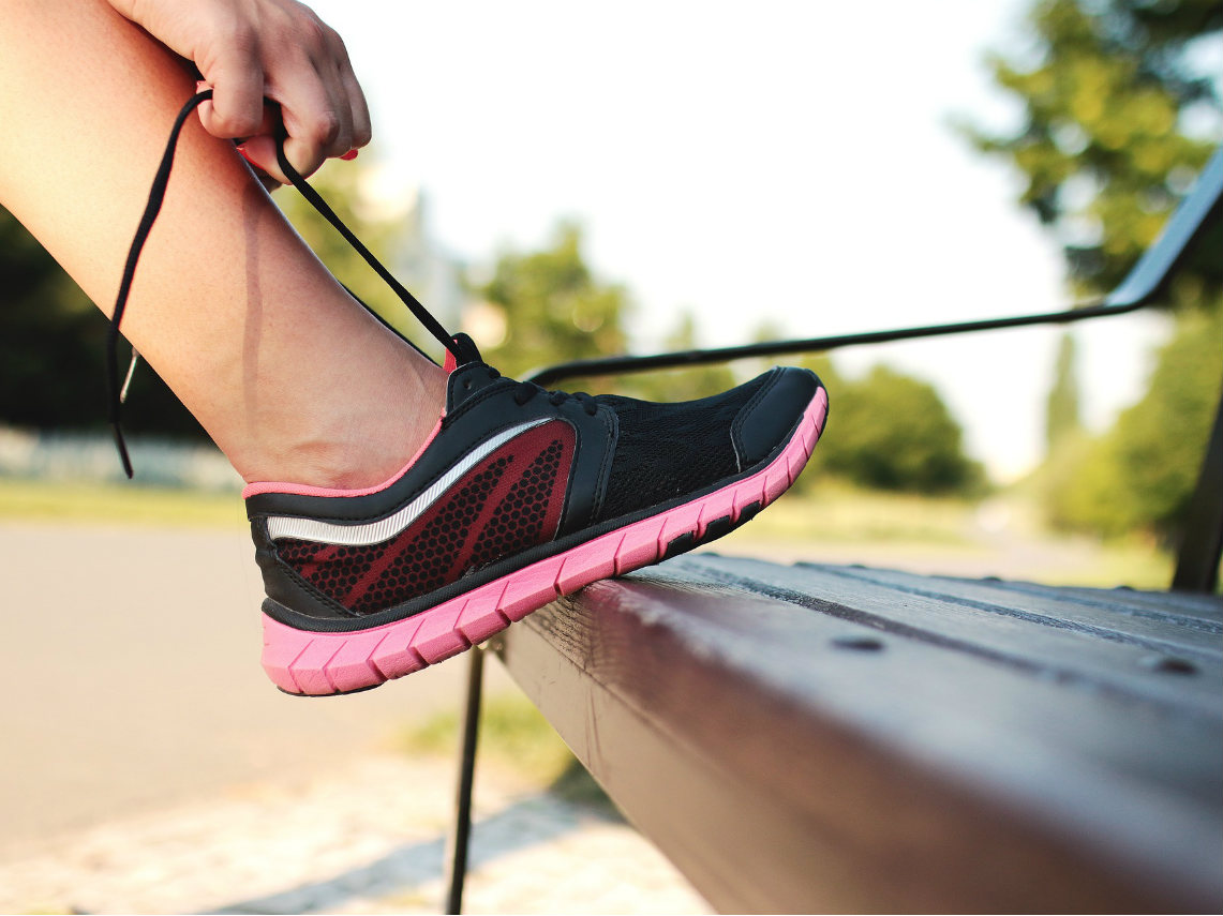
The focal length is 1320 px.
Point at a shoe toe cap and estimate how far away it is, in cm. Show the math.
Position in the image: (773, 414)
Edges: (739, 459), (807, 370)
Span in the image = sqrt((807 - 739)^2 + (459 - 370)^2) = 112 px
True span ≈ 5.2 cm
Depth = focal length * true span / span in the image = 1320 * 5.2 / 112 = 61.3 cm
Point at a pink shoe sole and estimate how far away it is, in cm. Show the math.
Position in the image: (522, 588)
Edges: (278, 686), (811, 451)
Span in the image = sqrt((811 - 278)^2 + (686 - 451)^2) = 583 px
True span ≈ 24.7 cm
Depth = focal length * true span / span in the image = 1320 * 24.7 / 583 = 55.9 cm
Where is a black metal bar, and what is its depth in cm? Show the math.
Position in the image: (815, 342)
Edges: (536, 376), (1143, 302)
Span in the image = sqrt((1143 - 536)^2 + (376 - 302)^2) = 611 px
True span ≈ 42.1 cm
Depth = focal length * true span / span in the image = 1320 * 42.1 / 611 = 91.0 cm
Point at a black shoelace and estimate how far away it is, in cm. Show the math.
Position in the image: (348, 236)
Edges: (129, 251), (595, 401)
Span in the image = sqrt((595 - 129)^2 + (401 - 251)^2) = 490 px
True span ≈ 21.7 cm
Depth = focal length * true span / span in the image = 1320 * 21.7 / 490 = 58.5 cm
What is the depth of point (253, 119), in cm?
52.2
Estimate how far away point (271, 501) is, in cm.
56.6
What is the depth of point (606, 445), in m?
0.590
